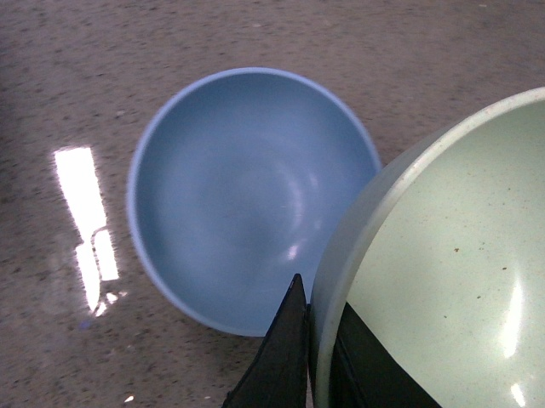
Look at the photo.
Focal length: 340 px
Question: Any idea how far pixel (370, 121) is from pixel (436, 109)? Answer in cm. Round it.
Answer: 7

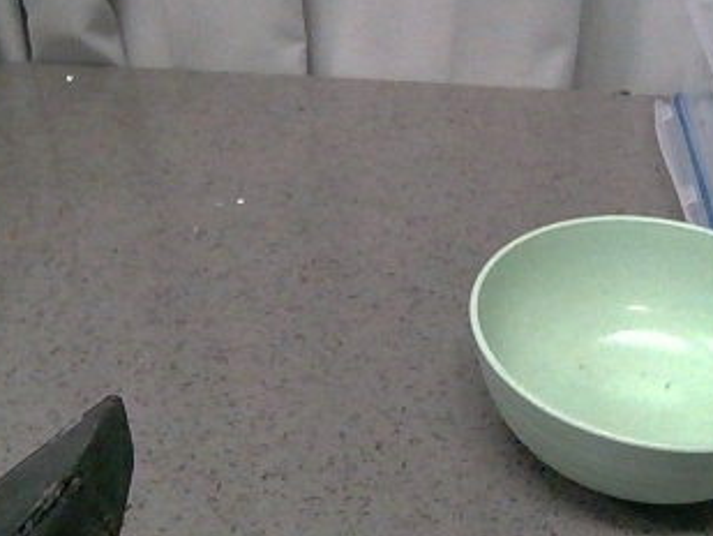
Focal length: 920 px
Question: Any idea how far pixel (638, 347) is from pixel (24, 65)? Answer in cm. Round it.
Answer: 52

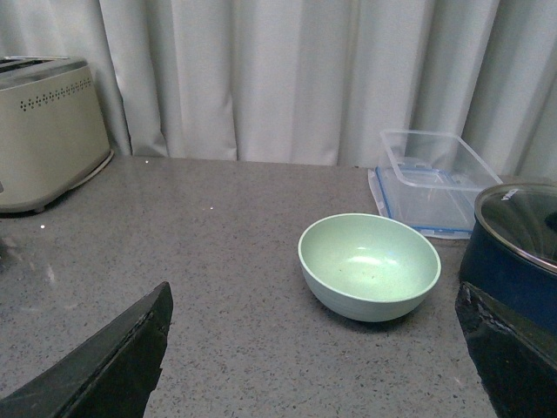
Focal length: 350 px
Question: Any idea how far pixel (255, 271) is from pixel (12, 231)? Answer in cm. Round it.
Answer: 35

